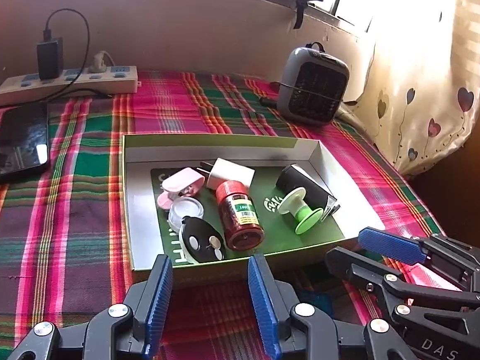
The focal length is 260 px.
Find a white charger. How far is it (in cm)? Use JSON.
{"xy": [230, 174], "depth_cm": 24.1}
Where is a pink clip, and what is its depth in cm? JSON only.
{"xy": [179, 183], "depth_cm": 21.3}
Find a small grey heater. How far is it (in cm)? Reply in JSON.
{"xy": [313, 86], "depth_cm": 36.9}
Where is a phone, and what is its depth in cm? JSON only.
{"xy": [22, 140], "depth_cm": 23.7}
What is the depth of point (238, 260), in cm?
15.9
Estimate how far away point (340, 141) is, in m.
0.415
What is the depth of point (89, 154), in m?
0.252
